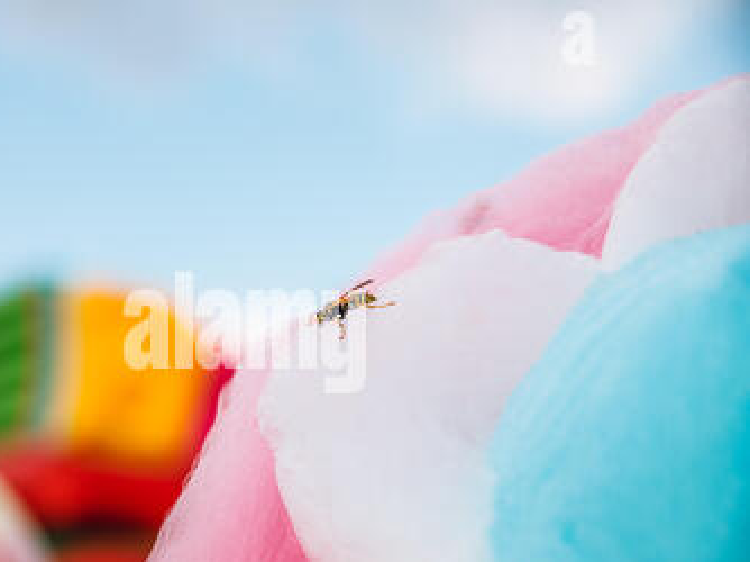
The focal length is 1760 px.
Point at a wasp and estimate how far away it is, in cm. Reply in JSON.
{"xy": [349, 306], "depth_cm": 40.8}
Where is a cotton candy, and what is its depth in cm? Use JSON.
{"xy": [319, 439], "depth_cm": 38.7}
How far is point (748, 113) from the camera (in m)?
0.41
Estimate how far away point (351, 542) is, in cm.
37.6
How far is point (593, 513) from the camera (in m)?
0.36
